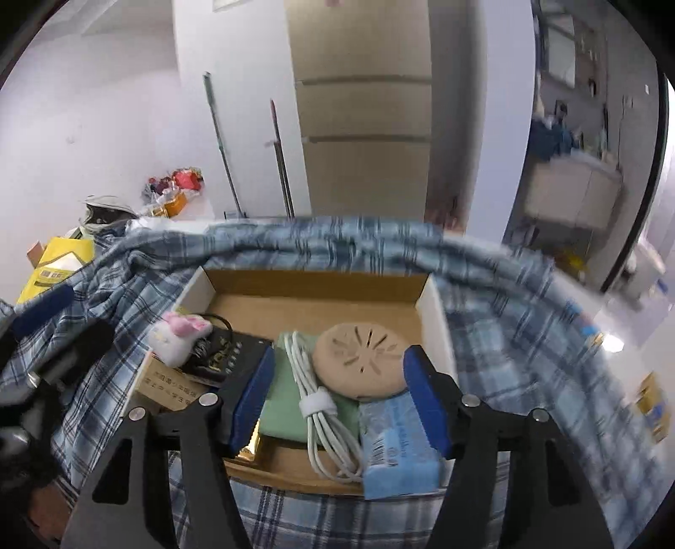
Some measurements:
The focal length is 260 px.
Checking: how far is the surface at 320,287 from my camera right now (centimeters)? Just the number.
25.6
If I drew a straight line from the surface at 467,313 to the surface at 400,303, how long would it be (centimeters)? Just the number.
7.3
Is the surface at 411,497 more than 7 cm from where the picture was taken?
yes
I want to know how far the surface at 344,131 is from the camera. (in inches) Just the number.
35.4
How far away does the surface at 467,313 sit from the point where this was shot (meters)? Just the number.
0.244
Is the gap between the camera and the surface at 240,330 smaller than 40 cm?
yes
